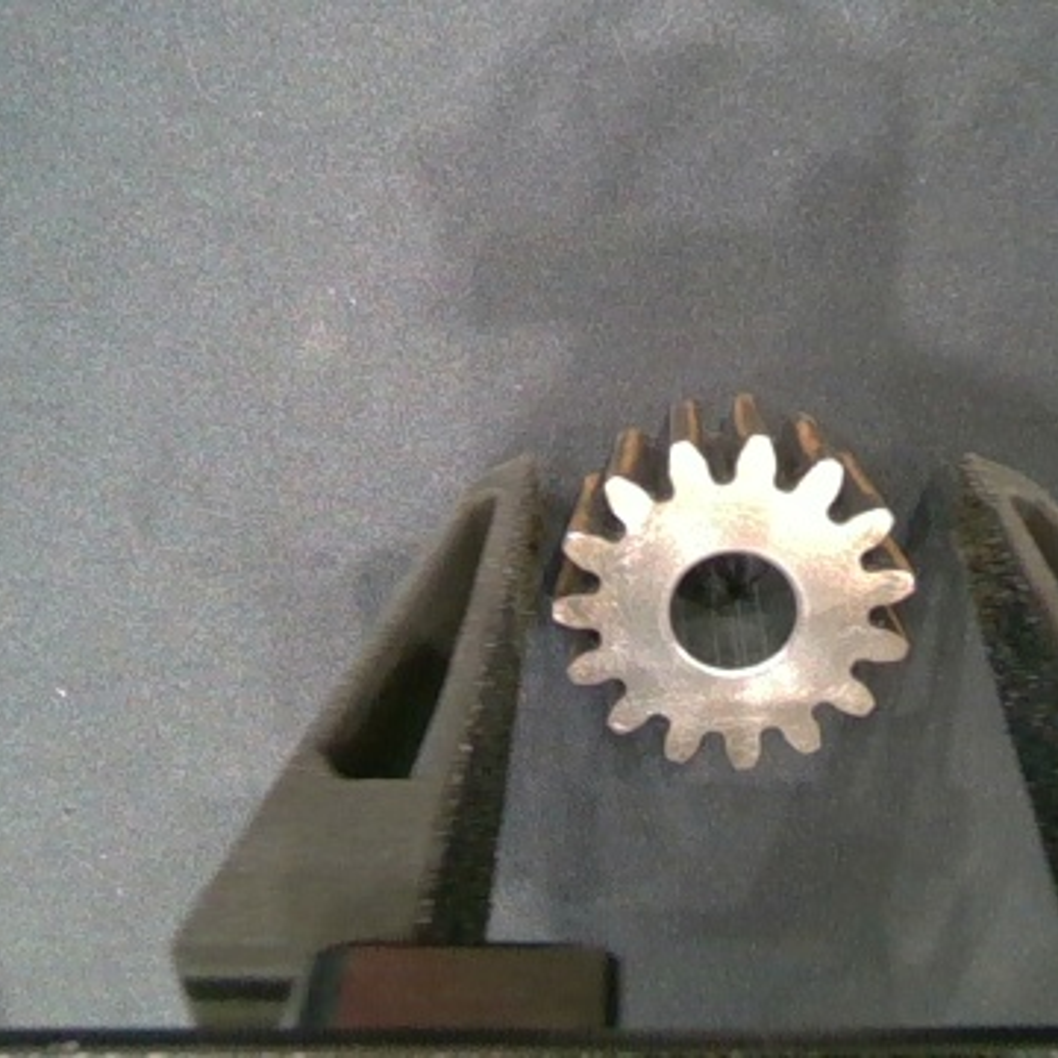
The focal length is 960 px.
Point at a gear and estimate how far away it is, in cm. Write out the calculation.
Location: (680, 553)
Opposite edges: (568, 559), (892, 603)
Size in pixels = sqrt((892 - 568)^2 + (603 - 559)^2) = 327 px
Real size: about 3.7 cm
Distance = focal length * real size / size in pixels = 960 * 3.7 / 327 = 10.9 cm
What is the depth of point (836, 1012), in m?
0.162
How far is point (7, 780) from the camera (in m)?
0.151
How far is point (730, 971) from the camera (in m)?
0.160
